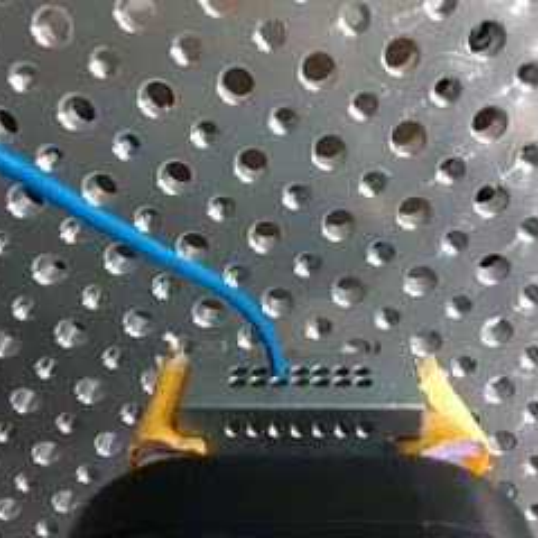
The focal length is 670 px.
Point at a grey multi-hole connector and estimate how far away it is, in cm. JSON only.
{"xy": [344, 406], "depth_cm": 11.1}
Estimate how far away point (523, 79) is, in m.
0.169
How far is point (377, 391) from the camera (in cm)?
11.4
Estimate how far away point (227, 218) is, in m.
0.180
